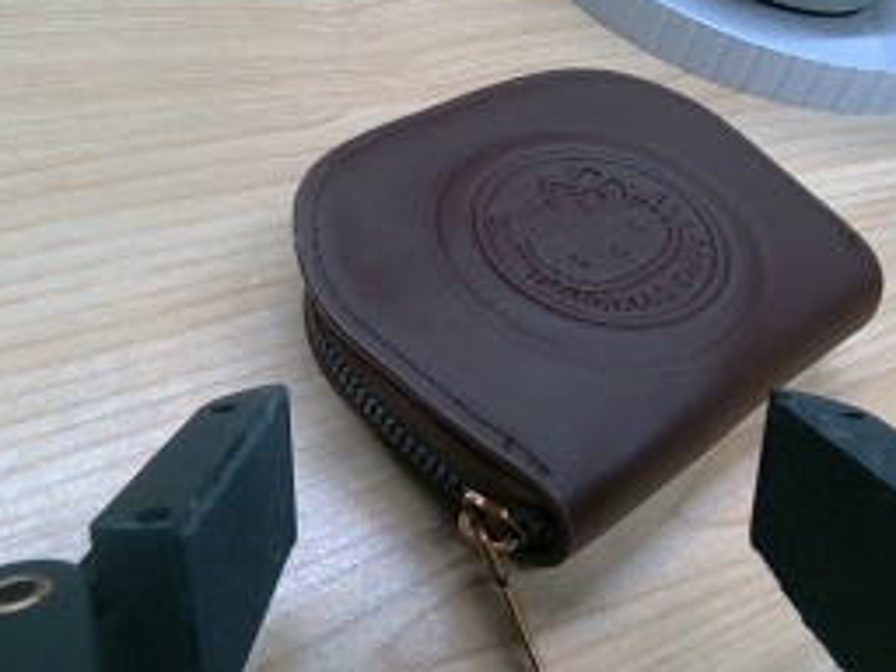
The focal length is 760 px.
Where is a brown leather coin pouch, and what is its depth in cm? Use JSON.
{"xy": [582, 274], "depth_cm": 13.5}
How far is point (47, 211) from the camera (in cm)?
15.7
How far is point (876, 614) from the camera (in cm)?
7.6
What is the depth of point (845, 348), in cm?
17.8
